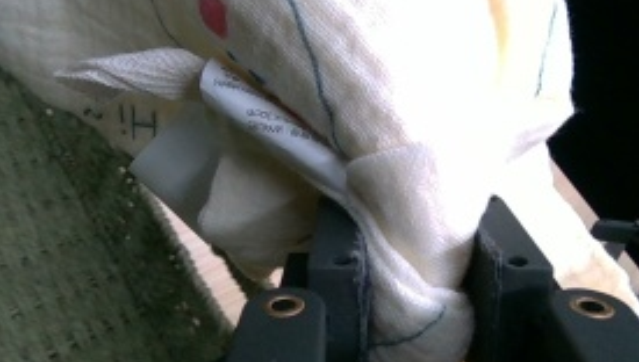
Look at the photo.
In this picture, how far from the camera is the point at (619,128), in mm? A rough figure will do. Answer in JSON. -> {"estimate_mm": 669}
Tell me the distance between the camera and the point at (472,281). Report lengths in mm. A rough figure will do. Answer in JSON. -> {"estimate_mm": 85}
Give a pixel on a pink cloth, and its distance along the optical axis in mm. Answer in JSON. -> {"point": null, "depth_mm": null}
